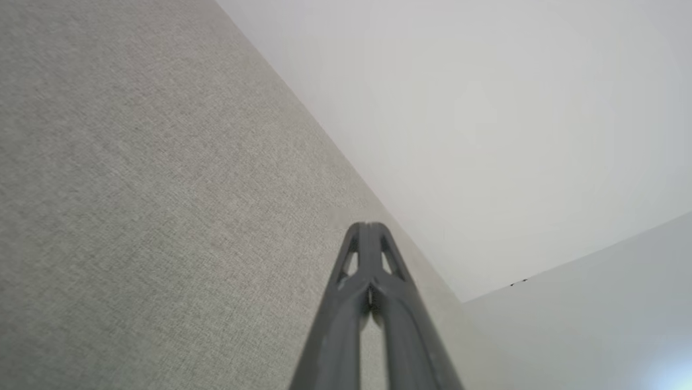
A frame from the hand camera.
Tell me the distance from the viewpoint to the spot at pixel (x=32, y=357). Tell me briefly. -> Roughly 13.6 cm from the viewpoint.
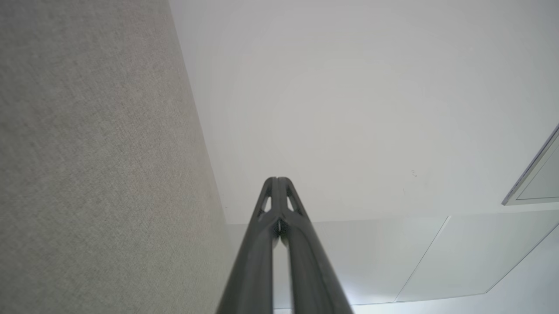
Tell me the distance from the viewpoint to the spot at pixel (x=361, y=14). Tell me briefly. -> Roughly 45.0 cm from the viewpoint.
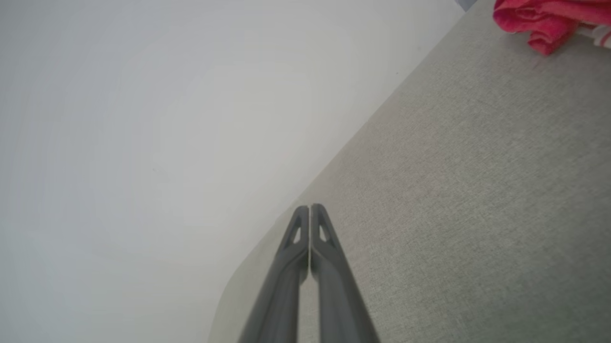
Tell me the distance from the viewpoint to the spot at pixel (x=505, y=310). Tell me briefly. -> Roughly 13.7 cm from the viewpoint.
